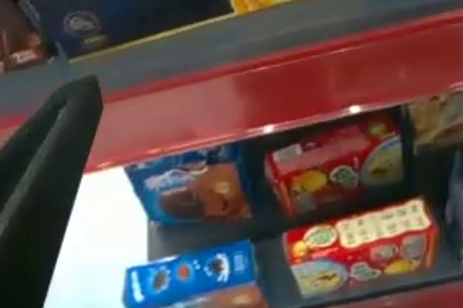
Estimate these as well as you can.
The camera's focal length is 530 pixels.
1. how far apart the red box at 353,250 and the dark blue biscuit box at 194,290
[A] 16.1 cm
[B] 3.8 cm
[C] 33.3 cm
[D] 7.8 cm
[A]
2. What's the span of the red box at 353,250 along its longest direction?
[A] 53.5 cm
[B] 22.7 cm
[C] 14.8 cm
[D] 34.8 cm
[C]
